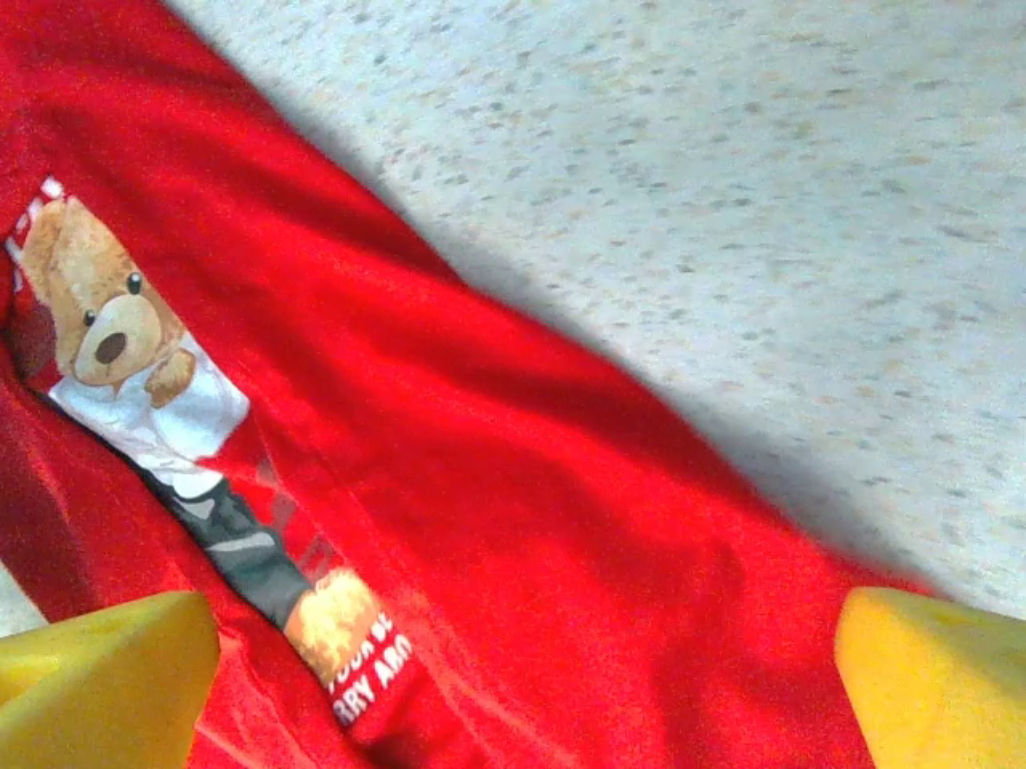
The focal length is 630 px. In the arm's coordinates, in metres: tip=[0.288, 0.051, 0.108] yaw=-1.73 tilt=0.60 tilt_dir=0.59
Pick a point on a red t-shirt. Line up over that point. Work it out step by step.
Red t-shirt: pixel (609, 545)
Going straight down, the gripper lands at: (662, 503)
Offset right in the picture ≈ -0.016 m
Offset up in the picture ≈ -0.014 m
Picture right, in the arm's axes = (cos(yaw), sin(yaw)) = (cos(-1.73), sin(-1.73)) = (-0.159, -0.987)
Picture up, in the arm's axes = (-sin(yaw), cos(yaw)) = (0.987, -0.159)
Move = offset right × picture right + offset up × picture up = -0.016 × (-0.159, -0.987) + (-0.014) × (0.987, -0.159) = (-0.011, 0.018) m
New position = tip + move = (0.288, 0.051) + (-0.011, 0.018) = (0.277, 0.069) m
Length of the move = √((-0.011)² + 0.018²) = 0.021 m
Lined up before moving (within 0.02 m)? 0.021 ≥ 0.02, so no
